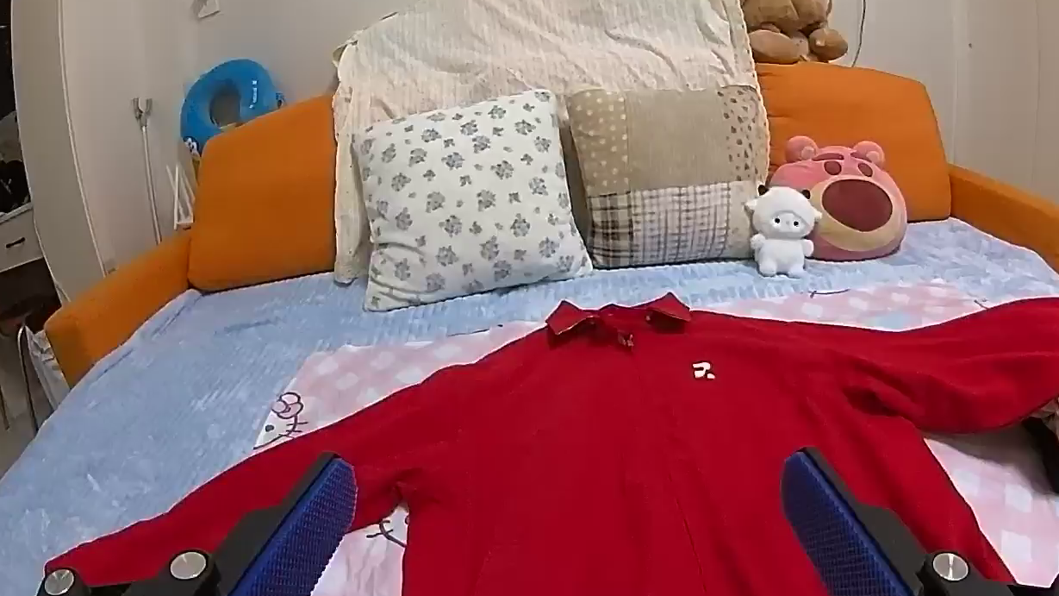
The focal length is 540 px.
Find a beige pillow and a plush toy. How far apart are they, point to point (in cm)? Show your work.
Beige pillow: at (670, 165), depth ≈ 93.8 cm
Plush toy: at (781, 216), depth ≈ 93.2 cm
Difference across the image ≈ 22.9 cm
Depth difference = 93.8 - 93.2 = 0.6 cm
Straight-line distance = √(difference across the image² + depth difference²) = √(22.9² + 0.6²) = 22.9 cm
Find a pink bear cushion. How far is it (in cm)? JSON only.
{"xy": [848, 185], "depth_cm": 95.4}
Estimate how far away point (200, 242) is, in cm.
102.8
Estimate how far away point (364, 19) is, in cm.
121.0
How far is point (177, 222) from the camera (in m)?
1.131
